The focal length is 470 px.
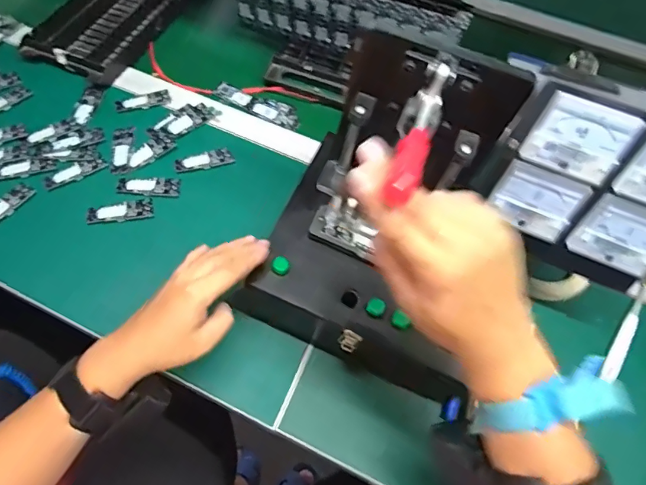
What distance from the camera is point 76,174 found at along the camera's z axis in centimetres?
54.1

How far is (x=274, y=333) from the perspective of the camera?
1.587 ft

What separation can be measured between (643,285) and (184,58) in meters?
0.67

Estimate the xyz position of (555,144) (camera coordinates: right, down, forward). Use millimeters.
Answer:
(182, -80, 397)

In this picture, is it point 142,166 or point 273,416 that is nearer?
point 273,416

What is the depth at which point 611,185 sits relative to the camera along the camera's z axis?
405 mm

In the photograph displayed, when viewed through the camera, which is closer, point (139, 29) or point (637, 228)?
point (637, 228)

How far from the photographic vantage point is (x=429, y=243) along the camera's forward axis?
276mm

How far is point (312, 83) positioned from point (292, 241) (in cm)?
32.2

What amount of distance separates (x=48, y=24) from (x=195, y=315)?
535 mm

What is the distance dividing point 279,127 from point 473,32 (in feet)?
1.36

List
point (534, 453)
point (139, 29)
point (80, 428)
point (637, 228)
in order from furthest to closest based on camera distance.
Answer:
point (139, 29)
point (637, 228)
point (80, 428)
point (534, 453)

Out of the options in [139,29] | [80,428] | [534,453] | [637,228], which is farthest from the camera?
[139,29]

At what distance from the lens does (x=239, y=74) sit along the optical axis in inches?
28.28

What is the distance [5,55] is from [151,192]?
1.151 ft

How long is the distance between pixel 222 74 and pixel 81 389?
1.690ft

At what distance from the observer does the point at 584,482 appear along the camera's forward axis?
300 millimetres

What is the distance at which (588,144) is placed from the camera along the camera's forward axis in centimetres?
38.9

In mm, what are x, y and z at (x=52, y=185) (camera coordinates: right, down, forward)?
(-327, -69, 529)

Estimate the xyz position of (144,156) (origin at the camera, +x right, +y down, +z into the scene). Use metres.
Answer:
(-0.228, -0.110, 0.567)

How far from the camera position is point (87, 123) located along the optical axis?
1.899ft

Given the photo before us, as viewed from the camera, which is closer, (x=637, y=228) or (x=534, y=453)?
(x=534, y=453)

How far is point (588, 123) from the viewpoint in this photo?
383mm
